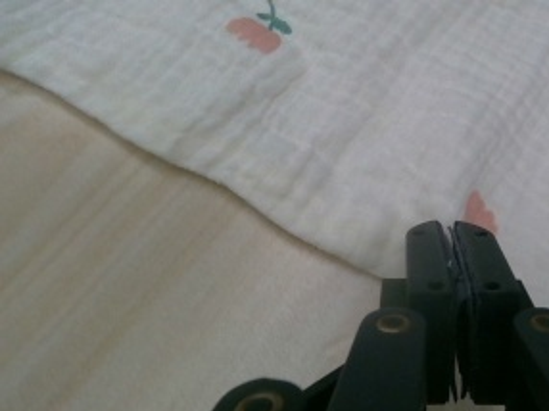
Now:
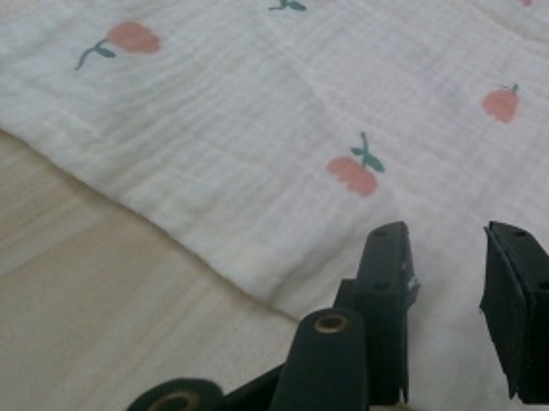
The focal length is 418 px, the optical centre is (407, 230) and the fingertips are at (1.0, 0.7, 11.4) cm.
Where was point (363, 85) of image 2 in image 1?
out of view
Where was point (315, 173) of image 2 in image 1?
[214, 34]
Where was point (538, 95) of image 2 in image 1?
out of view
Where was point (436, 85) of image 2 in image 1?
out of view
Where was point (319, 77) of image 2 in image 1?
out of view
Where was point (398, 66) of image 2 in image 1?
out of view
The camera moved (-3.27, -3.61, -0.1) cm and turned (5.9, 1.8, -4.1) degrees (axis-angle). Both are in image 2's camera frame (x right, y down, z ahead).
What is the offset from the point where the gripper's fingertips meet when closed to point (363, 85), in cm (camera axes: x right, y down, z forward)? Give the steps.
Match in image 1: out of view, so can't triangulate
Estimated depth ≈ 16.6 cm
Right of the camera = (x − centre x) × depth ÷ focal length = (363 − 407) × 16.6 ÷ 418 = -1.7 cm
Down from the camera = (y − centre y) × depth ÷ focal length = (85 − 230) × 16.6 ÷ 418 = -5.8 cm
From the fingertips = (right, down, depth) − fingertips = (-1.7, -5.8, 16.6) − (1.0, 0.7, 11.4) = (-2.7, -6.5, 5.2) cm
Between the fingers? no
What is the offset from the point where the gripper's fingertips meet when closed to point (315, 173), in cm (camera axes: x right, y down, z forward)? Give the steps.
Match in image 1: (214, 34)
Lens distortion: small
Without the rotation = (214, 34) rotated by (-5.9, -1.8, 4.1) degrees = (219, 69)
Disparity in y = 69 − 173 = -104 px
Pixels from centre = 69 − 230 = -161 px
Depth = (focal length × move down − pixels from centre × move ahead) ÷ disparity = (418 × (-3.61) − (-161) × (-0.1)) ÷ (-104) = (-1508.98 − 16.1) ÷ (-104) = -1525.08 ÷ (-104) = 14.7 cm
Right of the camera = (x − centre x) × depth ÷ focal length = (315 − 407) × 14.7 ÷ 418 = -3.2 cm
Down from the camera = (y − centre y) × depth ÷ focal length = (173 − 230) × 14.7 ÷ 418 = -2.0 cm
From the fingertips = (right, down, depth) − fingertips = (-3.2, -2.0, 14.7) − (1.0, 0.7, 11.4) = (-4.2, -2.7, 3.3) cm
Between the fingers? no
